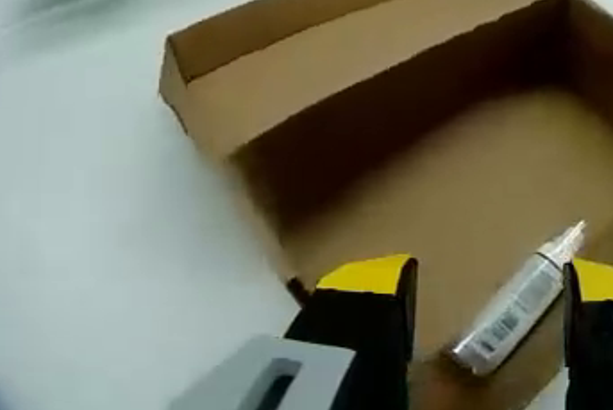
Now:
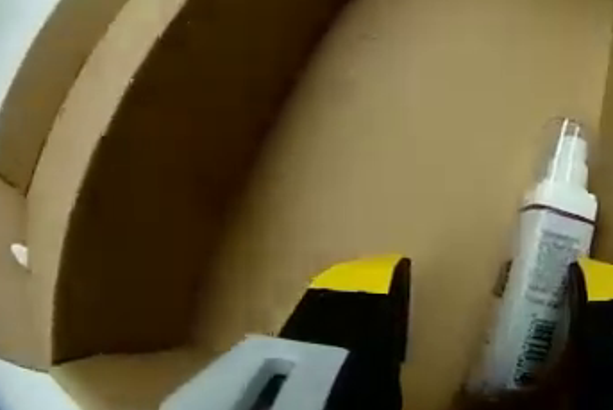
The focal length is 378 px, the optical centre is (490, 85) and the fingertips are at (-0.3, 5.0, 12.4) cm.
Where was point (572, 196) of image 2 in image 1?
[563, 257]
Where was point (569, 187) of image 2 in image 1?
[563, 252]
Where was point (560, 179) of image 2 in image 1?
[559, 246]
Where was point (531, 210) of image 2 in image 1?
[535, 255]
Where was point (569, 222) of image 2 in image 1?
[555, 270]
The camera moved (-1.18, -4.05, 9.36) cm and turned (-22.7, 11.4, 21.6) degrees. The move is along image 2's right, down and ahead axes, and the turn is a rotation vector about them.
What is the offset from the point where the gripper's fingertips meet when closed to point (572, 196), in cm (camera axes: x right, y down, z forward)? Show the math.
Match in image 1: (563, 257)
Lens distortion: too large to triangulate
Depth by eye ≈ 13.7 cm
Right of the camera ≈ 3.1 cm
Down from the camera ≈ 4.2 cm
Offset = (right, down, depth) − fingertips = (3.1, 4.2, 13.7) − (-0.3, 5.0, 12.4) = (3.4, -0.8, 1.3) cm
Would the fingertips close on that exact spot? maybe
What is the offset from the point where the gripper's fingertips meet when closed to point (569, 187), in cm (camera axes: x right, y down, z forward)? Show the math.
Match in image 1: (563, 252)
Lens distortion: too large to triangulate
Depth by eye ≈ 13.9 cm
Right of the camera ≈ 3.0 cm
Down from the camera ≈ 3.9 cm
Offset = (right, down, depth) − fingertips = (3.0, 3.9, 13.9) − (-0.3, 5.0, 12.4) = (3.3, -1.1, 1.5) cm
Would the fingertips close on that exact spot? maybe
